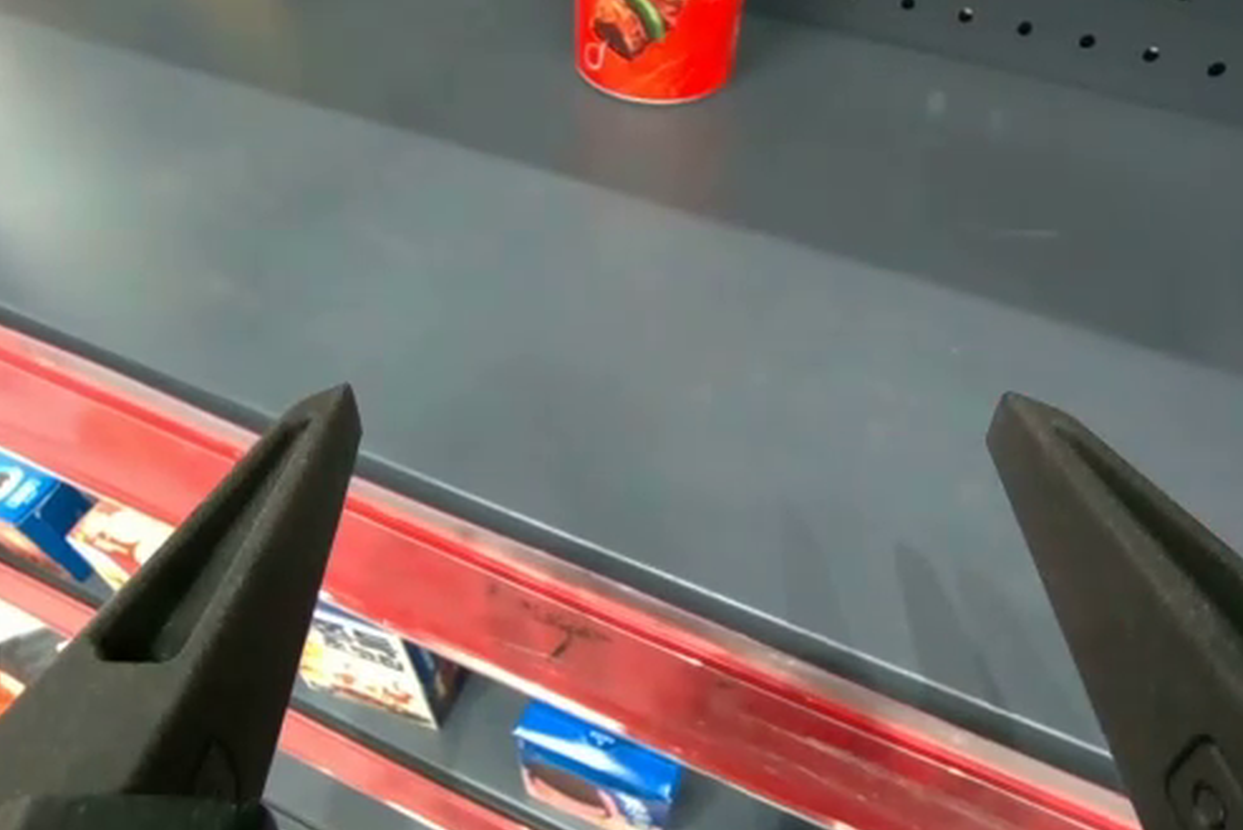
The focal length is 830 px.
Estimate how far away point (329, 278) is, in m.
0.278
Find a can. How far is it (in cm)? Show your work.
Location: (656, 34)
Endpoints: (576, 45), (734, 45)
Apparent size = 734 - 576 = 158 px
Real size ≈ 6.8 cm
Depth = focal length · real size / apparent size = 830 · 6.8 / 158 = 35.7 cm
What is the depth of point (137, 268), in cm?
28.0
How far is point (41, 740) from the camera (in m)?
0.067
